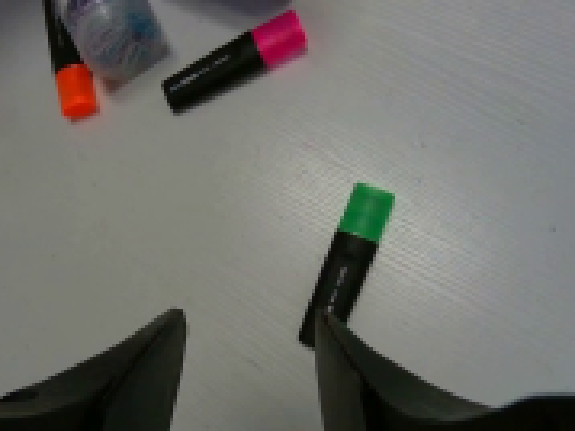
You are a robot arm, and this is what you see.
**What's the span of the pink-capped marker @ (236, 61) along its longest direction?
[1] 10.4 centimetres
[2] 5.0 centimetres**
[1]

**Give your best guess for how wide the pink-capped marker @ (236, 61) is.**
2.7 centimetres

